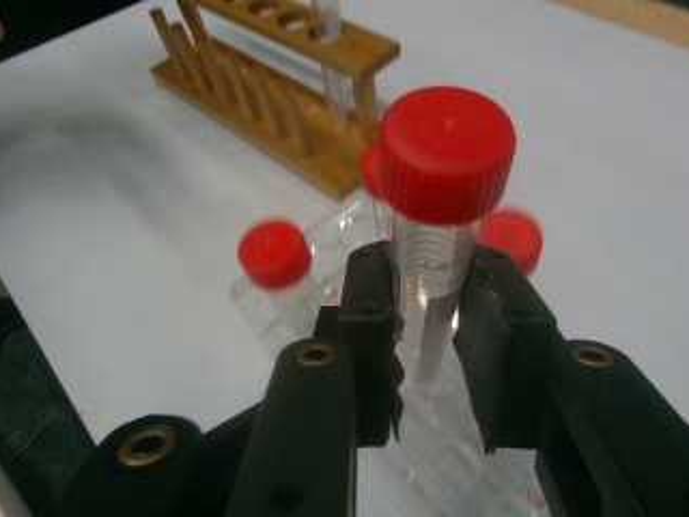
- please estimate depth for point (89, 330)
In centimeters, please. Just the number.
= 28.8
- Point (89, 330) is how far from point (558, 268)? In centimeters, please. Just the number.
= 28.0
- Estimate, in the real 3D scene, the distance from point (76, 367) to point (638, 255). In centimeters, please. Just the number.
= 33.0
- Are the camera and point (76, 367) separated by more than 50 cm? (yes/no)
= No
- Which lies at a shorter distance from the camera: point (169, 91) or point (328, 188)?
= point (328, 188)
